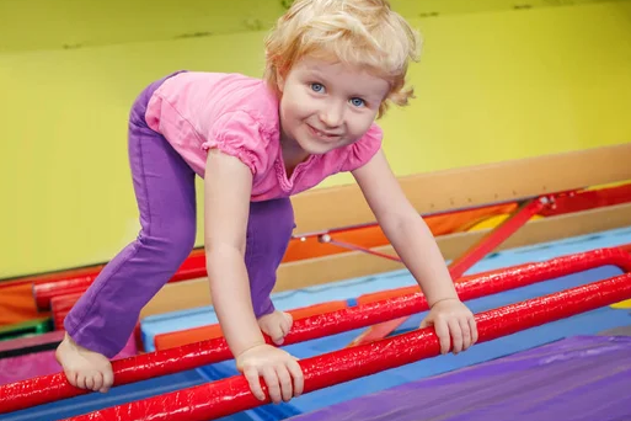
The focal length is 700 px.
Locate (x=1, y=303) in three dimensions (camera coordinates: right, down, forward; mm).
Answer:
(-1941, 575, 4283)

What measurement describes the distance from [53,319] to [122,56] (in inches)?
81.5

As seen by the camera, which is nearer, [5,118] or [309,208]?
[309,208]

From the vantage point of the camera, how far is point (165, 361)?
133cm

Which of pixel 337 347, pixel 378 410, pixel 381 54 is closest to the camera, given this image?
pixel 381 54

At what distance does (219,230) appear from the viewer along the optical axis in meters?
1.11

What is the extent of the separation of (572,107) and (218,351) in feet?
17.1

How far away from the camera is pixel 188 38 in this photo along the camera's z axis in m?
4.99

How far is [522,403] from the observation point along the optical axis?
158 centimetres

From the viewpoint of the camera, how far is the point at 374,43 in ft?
3.60

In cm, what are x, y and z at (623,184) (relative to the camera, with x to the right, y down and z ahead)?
(248, -21, 570)

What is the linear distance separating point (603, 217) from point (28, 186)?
3.83 m

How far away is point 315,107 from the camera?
112cm

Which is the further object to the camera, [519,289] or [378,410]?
[519,289]

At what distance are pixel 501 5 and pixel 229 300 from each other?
5.49 m

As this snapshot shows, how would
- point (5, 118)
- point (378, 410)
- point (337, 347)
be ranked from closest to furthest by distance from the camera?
point (378, 410), point (337, 347), point (5, 118)

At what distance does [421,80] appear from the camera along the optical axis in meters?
5.51

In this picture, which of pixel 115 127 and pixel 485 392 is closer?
pixel 485 392

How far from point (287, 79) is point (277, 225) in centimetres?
36

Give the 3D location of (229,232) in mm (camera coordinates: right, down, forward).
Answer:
(-138, 34, 1114)

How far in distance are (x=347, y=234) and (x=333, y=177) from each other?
2.07 feet

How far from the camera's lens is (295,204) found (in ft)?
9.20

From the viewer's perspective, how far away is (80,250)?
4611 mm
